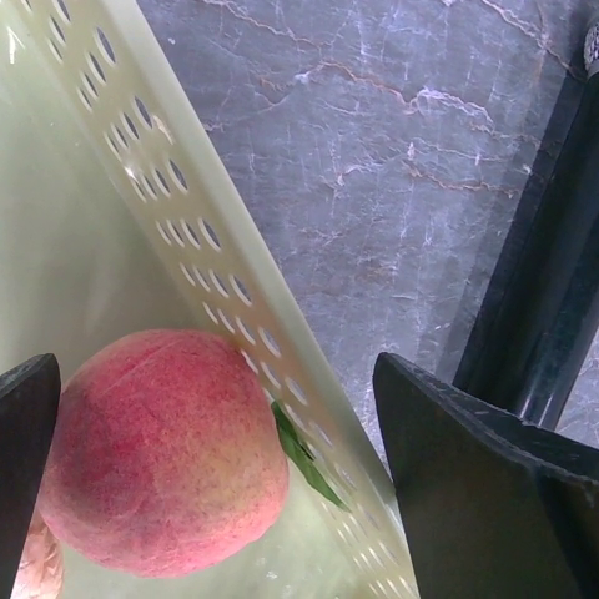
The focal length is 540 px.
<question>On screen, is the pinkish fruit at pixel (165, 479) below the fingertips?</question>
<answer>Yes.</answer>
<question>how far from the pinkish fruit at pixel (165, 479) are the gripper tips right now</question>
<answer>Approximately 3.4 cm.</answer>
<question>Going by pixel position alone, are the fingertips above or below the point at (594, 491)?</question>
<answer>Above.</answer>
